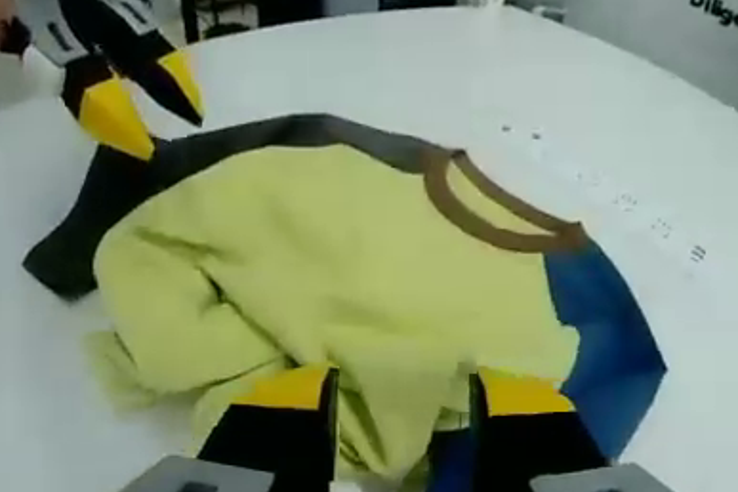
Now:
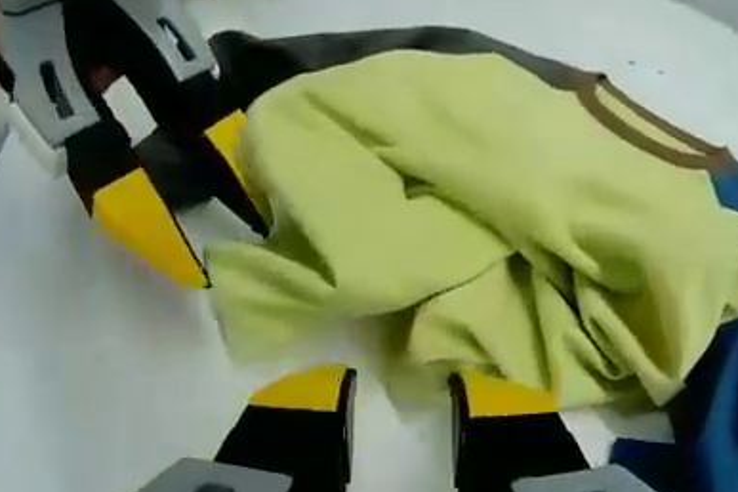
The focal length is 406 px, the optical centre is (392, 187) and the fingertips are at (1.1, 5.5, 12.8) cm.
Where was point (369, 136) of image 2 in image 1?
[195, 249]
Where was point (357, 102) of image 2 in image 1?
[184, 229]
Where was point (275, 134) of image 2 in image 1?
[108, 270]
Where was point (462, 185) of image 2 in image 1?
[250, 299]
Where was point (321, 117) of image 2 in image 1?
[147, 247]
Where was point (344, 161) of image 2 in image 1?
[156, 284]
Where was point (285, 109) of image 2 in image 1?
[118, 248]
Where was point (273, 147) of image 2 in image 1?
[106, 282]
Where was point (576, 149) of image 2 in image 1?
[397, 241]
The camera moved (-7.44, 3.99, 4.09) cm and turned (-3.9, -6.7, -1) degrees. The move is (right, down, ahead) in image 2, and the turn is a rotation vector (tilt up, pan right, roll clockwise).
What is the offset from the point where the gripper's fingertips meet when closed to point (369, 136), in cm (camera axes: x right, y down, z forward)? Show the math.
In image 1: (195, 249)
Lens distortion: too large to triangulate
Depth by eye ≈ 15.7 cm
Right of the camera = (x − centre x) × depth ÷ focal length = (369 − 392) × 15.7 ÷ 406 = -0.9 cm
Down from the camera = (y − centre y) × depth ÷ focal length = (136 − 187) × 15.7 ÷ 406 = -2.0 cm
From the fingertips = (right, down, depth) − fingertips = (-0.9, -2.0, 15.7) − (1.1, 5.5, 12.8) = (-2.0, -7.5, 2.9) cm
Would closing now pinch that exact spot? no
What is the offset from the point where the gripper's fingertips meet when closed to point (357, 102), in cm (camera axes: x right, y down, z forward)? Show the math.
In image 1: (184, 229)
Lens distortion: too large to triangulate
Depth by eye ≈ 16.0 cm
Right of the camera = (x − centre x) × depth ÷ focal length = (357 − 392) × 16.0 ÷ 406 = -1.4 cm
Down from the camera = (y − centre y) × depth ÷ focal length = (102 − 187) × 16.0 ÷ 406 = -3.3 cm
From the fingertips = (right, down, depth) − fingertips = (-1.4, -3.3, 16.0) − (1.1, 5.5, 12.8) = (-2.5, -8.8, 3.2) cm
Would closing now pinch that exact spot? no
